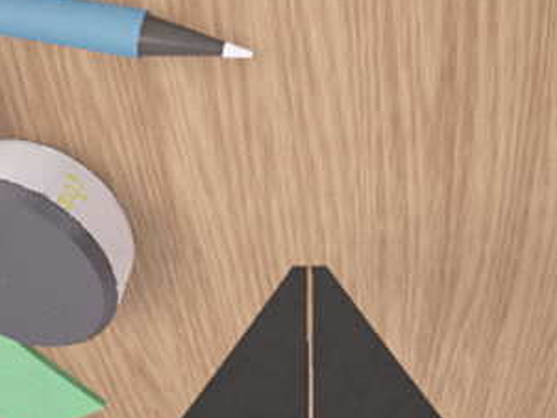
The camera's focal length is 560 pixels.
Between the can at (28, 243) and the tile at (12, 380), the lens is nearest to the can.
The distance from the camera to the point at (502, 274) comes out to 23.1 cm.
Of the marker at (49, 19) and the point at (239, 280), nearest the camera position is the marker at (49, 19).
The marker at (49, 19) and the point at (550, 104) sit about 17.2 cm from each other.
As the crow flies, the tile at (12, 380) to the can at (28, 243) is 15.0 cm.
